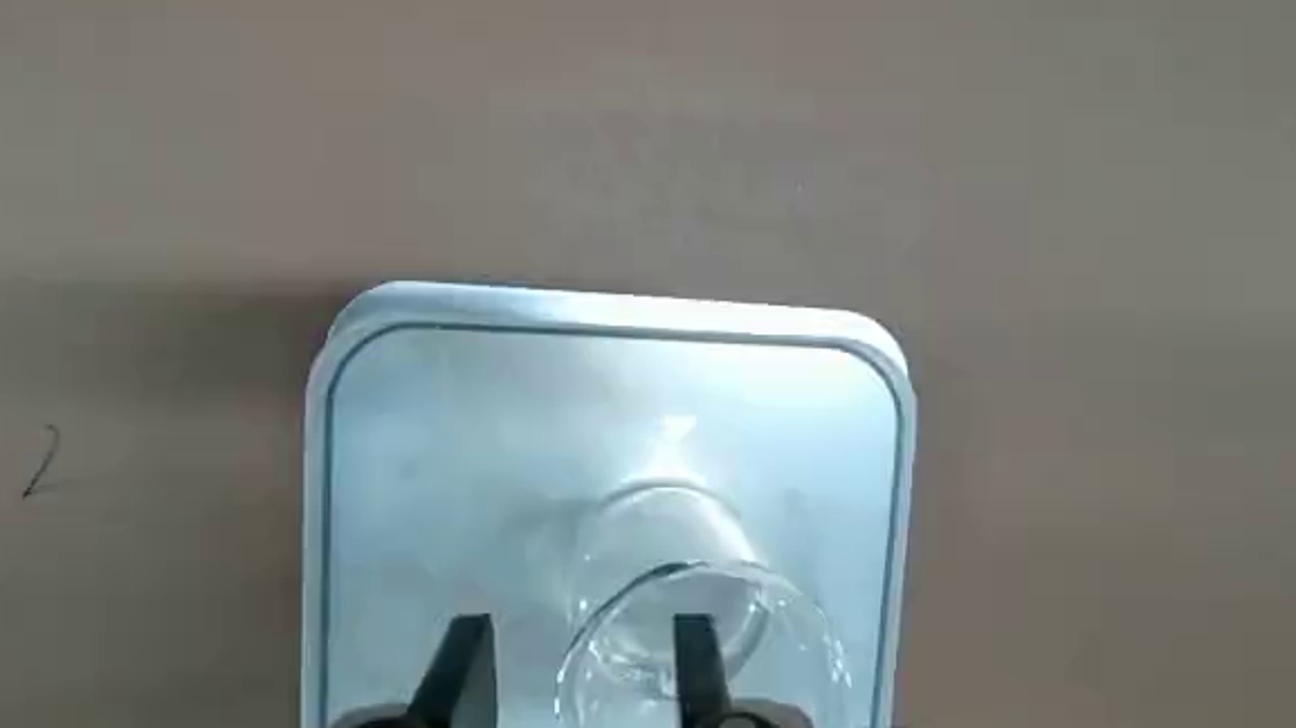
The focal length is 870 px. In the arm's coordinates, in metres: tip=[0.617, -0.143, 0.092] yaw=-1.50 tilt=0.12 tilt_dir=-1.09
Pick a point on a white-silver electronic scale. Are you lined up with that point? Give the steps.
White-silver electronic scale: pixel (389, 479)
Where the gripper would land: (576, 561)
Error right in the image ≈ -0.043 m
Error up in the image ≈ 0.021 m
Image right, in the arm's axes = (cos(yaw), sin(yaw)) = (cos(-1.50), sin(-1.50)) = (0.071, -0.997)
Image up, in the arm's axes = (-sin(yaw), cos(yaw)) = (0.997, 0.071)
Move = error right * image right + error up * image up = -0.043 * (0.071, -0.997) + 0.021 * (0.997, 0.071) = (0.018, 0.044) m
Goal = tip + move = (0.617, -0.143) + (0.018, 0.044) = (0.635, -0.099) m
Length of the move = sqrt(0.018^2 + 0.044^2) = 0.048 m
Lined up (within 0.02 m)? 0.048 >= 0.02, so no
